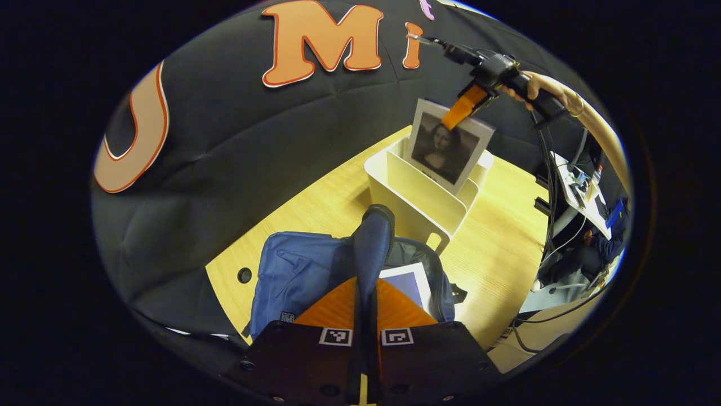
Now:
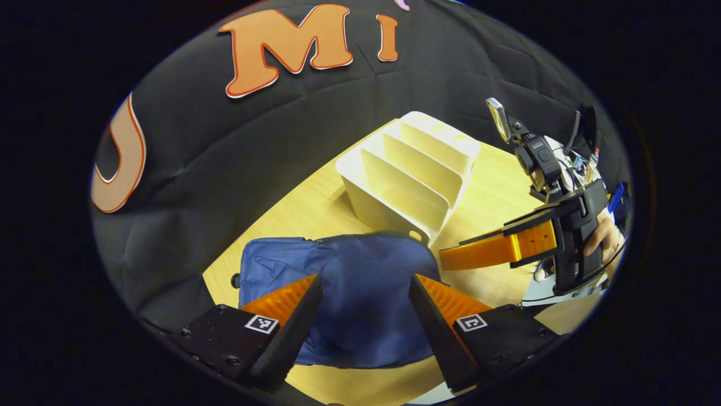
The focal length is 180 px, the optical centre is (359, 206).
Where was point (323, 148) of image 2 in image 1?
[342, 148]
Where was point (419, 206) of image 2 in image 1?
[437, 210]
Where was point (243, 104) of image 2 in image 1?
[277, 94]
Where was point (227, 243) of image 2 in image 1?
[236, 236]
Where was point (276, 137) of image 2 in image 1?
[302, 132]
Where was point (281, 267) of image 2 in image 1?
[306, 262]
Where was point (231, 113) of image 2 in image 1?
[263, 102]
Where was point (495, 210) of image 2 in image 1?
[505, 220]
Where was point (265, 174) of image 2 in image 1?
[285, 168]
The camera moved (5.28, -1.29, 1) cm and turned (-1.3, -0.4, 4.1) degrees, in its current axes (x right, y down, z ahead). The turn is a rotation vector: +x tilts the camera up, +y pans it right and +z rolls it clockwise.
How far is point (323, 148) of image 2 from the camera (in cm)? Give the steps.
Match in image 1: (342, 148)
Lens distortion: too large to triangulate
Depth ≈ 56.7 cm
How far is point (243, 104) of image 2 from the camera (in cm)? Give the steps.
Match in image 1: (277, 94)
Lens distortion: too large to triangulate
Depth ≈ 25.6 cm
